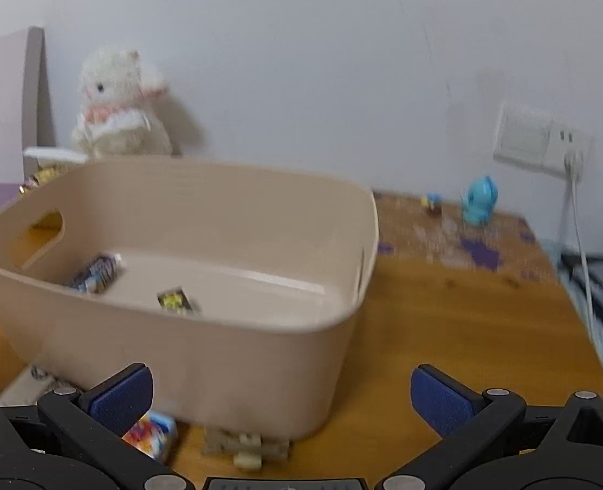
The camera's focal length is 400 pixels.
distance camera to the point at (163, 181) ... 38 cm
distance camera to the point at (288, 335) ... 18 cm
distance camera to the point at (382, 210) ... 57 cm
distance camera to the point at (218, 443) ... 24 cm
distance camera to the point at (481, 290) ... 42 cm
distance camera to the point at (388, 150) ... 61 cm
